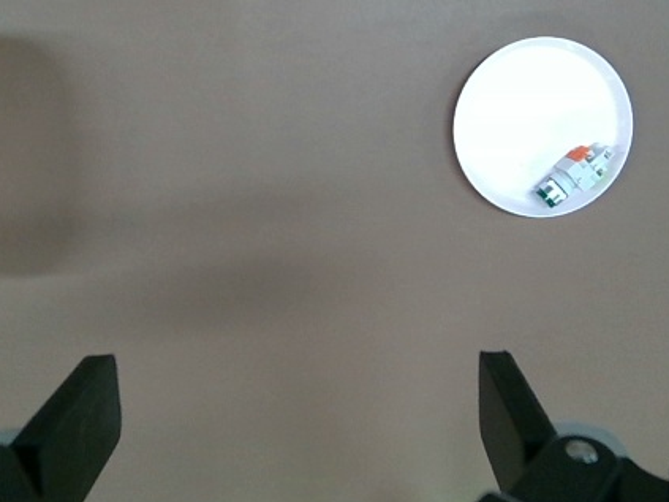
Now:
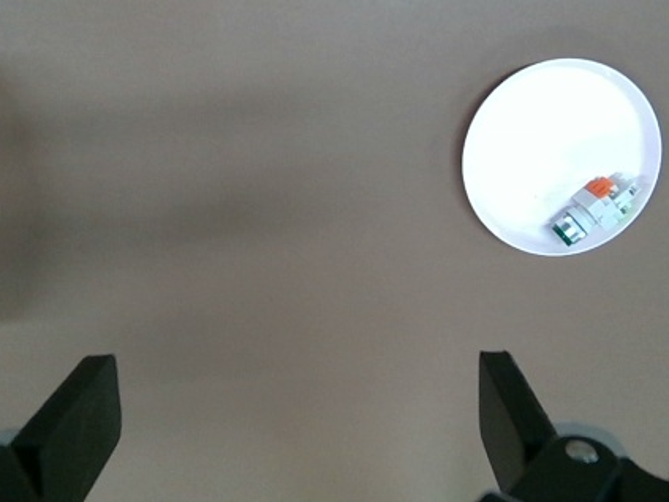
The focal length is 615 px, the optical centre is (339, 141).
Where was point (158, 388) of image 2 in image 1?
[177, 342]
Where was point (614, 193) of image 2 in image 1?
[590, 157]
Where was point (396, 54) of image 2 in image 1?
[394, 34]
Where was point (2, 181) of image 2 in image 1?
[46, 145]
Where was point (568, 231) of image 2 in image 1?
[551, 194]
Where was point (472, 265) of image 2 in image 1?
[464, 227]
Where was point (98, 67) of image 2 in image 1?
[135, 44]
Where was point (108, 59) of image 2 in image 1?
[144, 37]
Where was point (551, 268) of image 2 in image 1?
[537, 228]
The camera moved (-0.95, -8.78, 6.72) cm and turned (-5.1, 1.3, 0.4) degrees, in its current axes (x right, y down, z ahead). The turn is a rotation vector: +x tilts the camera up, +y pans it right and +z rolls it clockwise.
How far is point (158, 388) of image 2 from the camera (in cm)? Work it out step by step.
Same point in image 1: (177, 342)
Lens distortion: small
Without the rotation = (177, 342) rotated by (5.1, -1.3, -0.4) degrees = (167, 285)
Parallax in y = 285 - 388 = -103 px
Pixels from centre = 285 - 141 = 144 px
Depth = (focal length × move down - pixels from centre × move ahead) / parallax = (615 × (-8.78) - 144 × 6.72) / (-103) = (-5399.7 - 967.68) / (-103) = -6367.38 / (-103) = 61.8 cm
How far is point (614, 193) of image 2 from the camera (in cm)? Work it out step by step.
Same point in image 1: (590, 157)
Lens distortion: small
Without the rotation = (590, 157) rotated by (5.1, -1.3, -0.4) degrees = (574, 101)
Parallax in y = 101 - 193 = -92 px
Pixels from centre = 101 - 141 = -40 px
Depth = (focal length × move down - pixels from centre × move ahead) / parallax = (615 × (-8.78) - (-40) × 6.72) / (-92) = (-5399.7 - (-268.8)) / (-92) = -5130.9 / (-92) = 55.8 cm
